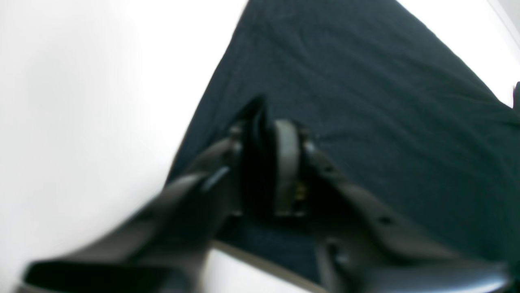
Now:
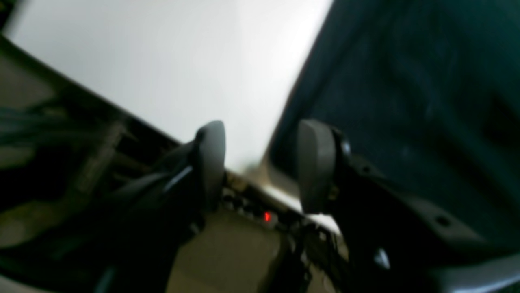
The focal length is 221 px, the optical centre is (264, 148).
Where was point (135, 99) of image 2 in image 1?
out of view
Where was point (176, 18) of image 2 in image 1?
out of view
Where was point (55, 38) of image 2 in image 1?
out of view
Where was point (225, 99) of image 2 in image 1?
out of view
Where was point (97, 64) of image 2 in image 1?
out of view
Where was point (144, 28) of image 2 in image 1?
out of view
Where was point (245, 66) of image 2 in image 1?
out of view
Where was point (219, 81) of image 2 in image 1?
out of view
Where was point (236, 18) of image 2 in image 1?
out of view
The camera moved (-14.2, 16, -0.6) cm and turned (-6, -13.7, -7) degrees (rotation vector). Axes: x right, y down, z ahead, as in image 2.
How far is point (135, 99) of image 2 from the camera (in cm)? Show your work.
In image 1: out of view, so can't triangulate
Depth by eye ≈ 13.8 cm
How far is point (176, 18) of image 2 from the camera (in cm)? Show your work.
In image 1: out of view, so can't triangulate
Depth by eye ≈ 14.1 cm
